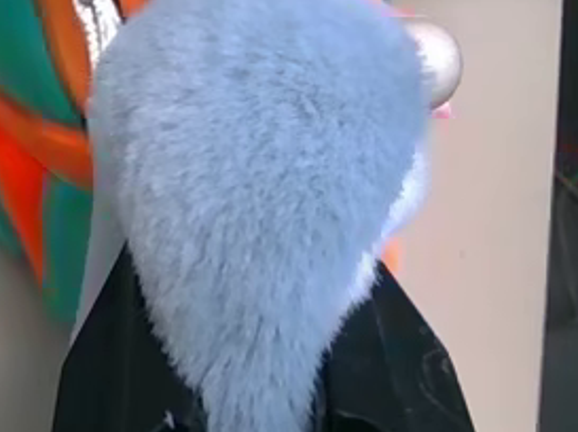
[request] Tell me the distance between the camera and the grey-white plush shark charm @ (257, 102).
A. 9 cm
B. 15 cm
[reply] A
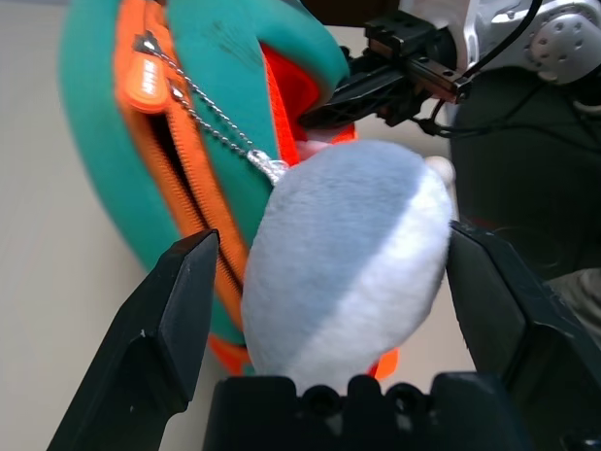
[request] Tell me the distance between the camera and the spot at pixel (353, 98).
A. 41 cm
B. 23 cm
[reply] B
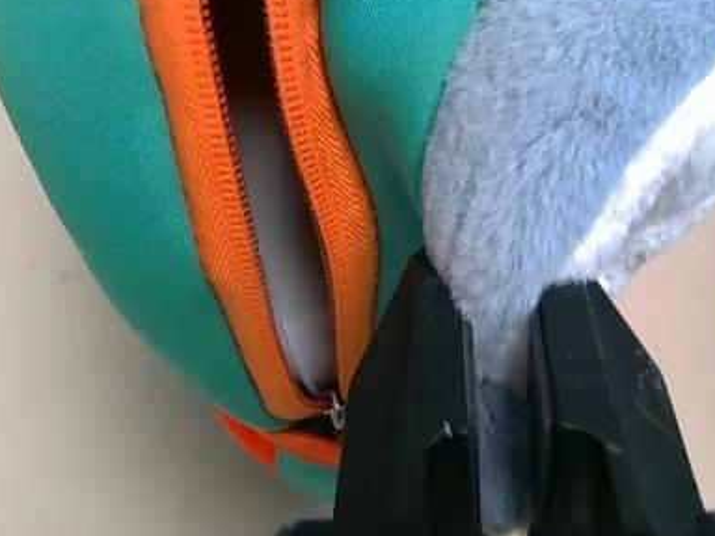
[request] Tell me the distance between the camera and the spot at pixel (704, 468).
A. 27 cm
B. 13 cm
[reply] A
